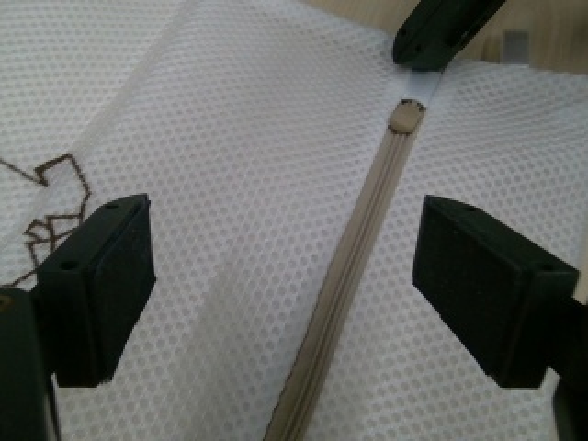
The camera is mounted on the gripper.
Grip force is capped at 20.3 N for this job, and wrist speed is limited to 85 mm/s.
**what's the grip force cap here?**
The grip force is capped at 20.3 N.

**Based on this photo, what's the distance between point [193, 52] and the beige zipper located at [350, 276] (cm)? A rough figure will do. Answer in a sentence.**
Point [193, 52] and the beige zipper located at [350, 276] are 12 centimetres apart.

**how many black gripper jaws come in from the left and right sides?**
Two jaws

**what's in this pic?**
A close-up of white mesh fabric with a beige zipper-like strip running up it, some dark brown line markings on the left, and black gripper parts around the edges.

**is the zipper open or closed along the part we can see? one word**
Closed

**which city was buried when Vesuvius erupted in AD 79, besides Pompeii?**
Herculaneum was also buried by the eruption.

